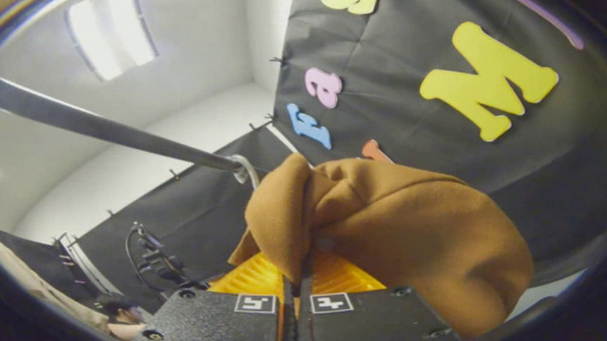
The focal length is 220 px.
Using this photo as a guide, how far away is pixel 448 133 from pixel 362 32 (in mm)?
436

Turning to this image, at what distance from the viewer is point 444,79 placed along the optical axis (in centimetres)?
40.4

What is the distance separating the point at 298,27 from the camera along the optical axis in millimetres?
660

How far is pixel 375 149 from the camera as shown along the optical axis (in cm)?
75.2

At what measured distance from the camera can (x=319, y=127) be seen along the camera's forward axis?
0.91 metres

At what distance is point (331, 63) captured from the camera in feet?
2.26

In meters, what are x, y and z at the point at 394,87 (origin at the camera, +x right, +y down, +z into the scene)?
(0.285, -0.296, 0.568)

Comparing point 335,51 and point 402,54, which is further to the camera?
point 335,51

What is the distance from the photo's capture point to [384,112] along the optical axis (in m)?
0.66

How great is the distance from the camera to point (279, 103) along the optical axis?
1.03 metres

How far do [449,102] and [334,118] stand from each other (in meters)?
0.48

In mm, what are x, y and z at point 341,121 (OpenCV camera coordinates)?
(151, -219, 816)

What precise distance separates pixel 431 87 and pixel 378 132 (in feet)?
0.96

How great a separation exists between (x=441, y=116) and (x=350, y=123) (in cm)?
36.4

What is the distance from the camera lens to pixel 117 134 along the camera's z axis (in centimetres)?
9.9

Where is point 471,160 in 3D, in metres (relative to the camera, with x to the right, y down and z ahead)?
(0.518, -0.039, 0.484)

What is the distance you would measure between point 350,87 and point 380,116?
0.16m

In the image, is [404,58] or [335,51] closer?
[404,58]

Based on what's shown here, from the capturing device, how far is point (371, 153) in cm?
77.0

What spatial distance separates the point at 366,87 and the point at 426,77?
9.34 inches
